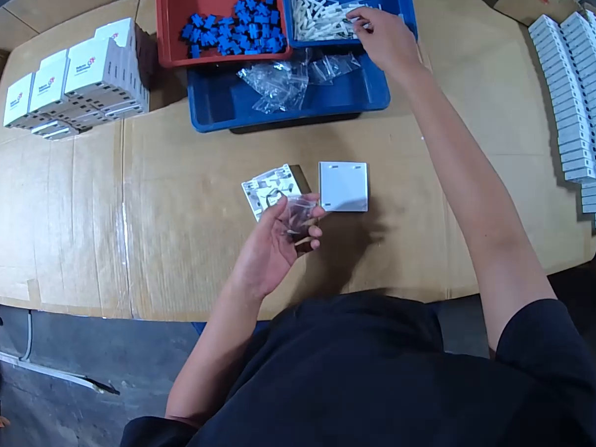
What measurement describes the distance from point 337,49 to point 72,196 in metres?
0.620

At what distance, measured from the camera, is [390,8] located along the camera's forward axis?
45.5 centimetres

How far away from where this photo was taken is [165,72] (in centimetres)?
51.5

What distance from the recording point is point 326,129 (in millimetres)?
542

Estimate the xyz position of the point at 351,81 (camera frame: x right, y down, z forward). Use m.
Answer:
(0.107, -0.269, 0.531)

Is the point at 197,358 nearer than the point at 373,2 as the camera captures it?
Yes

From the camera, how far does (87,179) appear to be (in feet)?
1.682

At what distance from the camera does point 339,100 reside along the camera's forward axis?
0.526 metres

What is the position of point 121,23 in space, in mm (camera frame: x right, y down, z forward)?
(-325, -383, 412)

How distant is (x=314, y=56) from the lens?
0.520m

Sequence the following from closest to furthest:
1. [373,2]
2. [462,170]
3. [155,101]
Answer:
1. [462,170]
2. [373,2]
3. [155,101]

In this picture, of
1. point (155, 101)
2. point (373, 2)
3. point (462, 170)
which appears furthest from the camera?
point (155, 101)

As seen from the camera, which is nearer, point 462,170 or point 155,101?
point 462,170

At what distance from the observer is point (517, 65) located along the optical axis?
1.759 ft

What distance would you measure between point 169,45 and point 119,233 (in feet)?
1.217

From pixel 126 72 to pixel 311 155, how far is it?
0.362 metres

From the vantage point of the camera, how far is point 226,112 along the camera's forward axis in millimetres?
520

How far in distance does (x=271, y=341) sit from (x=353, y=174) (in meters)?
0.309

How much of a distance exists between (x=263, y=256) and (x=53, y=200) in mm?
502

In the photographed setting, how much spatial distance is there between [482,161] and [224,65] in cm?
47.2

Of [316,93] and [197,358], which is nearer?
[197,358]

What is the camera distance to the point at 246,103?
0.518 m

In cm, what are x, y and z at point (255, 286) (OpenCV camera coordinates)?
(-5.8, 8.6, 41.2)
